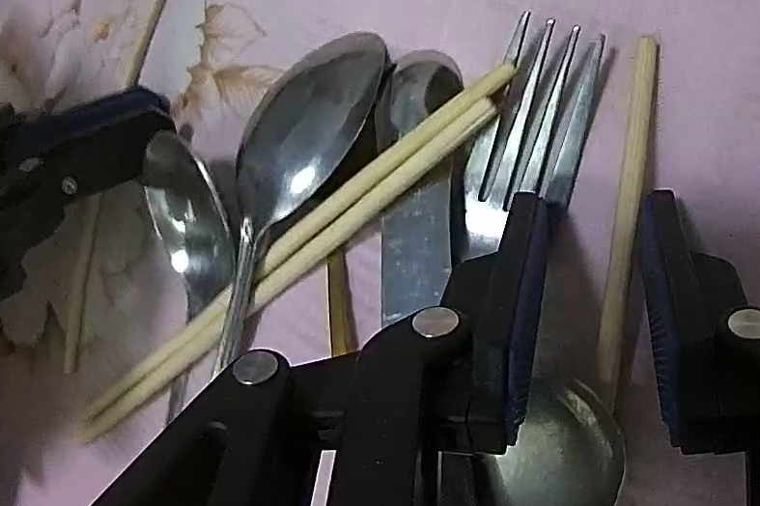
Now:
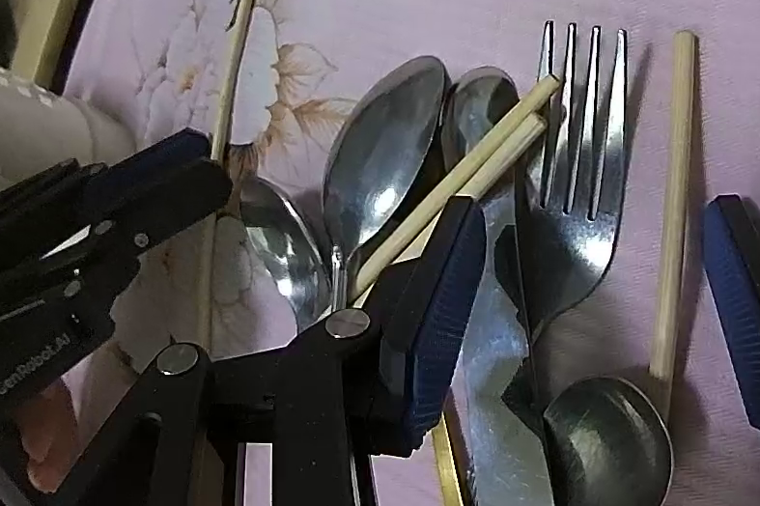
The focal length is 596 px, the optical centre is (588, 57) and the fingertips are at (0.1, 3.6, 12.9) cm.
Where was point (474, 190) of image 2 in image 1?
[411, 172]
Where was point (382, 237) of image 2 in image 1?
[300, 215]
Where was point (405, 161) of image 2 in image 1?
[329, 139]
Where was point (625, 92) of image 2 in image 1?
[587, 88]
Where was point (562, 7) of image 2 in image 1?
out of view
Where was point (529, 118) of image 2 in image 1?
[480, 102]
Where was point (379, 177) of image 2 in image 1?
[299, 153]
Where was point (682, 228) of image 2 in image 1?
[634, 228]
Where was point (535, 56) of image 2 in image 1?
[499, 41]
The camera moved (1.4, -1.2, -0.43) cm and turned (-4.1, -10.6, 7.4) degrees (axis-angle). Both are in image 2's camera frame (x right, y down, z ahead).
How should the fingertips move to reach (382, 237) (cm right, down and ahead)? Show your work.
Same point in image 1: (300, 215)
Lens distortion: too large to triangulate
Depth ≈ 14.0 cm
Right of the camera ≈ -5.2 cm
Down from the camera ≈ 4.6 cm
Offset = (right, down, depth) − fingertips = (-5.2, 4.6, 14.0) − (0.1, 3.6, 12.9) = (-5.3, 1.0, 1.1) cm
Would closing now pinch that exact spot? no
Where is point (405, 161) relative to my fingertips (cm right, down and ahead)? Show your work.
Same point in image 1: (329, 139)
Lens distortion: too large to triangulate
Depth ≈ 14.4 cm
Right of the camera ≈ -4.6 cm
Down from the camera ≈ 2.6 cm
Offset = (right, down, depth) − fingertips = (-4.6, 2.6, 14.4) − (0.1, 3.6, 12.9) = (-4.7, -1.0, 1.5) cm
Would closing now pinch that exact spot? no
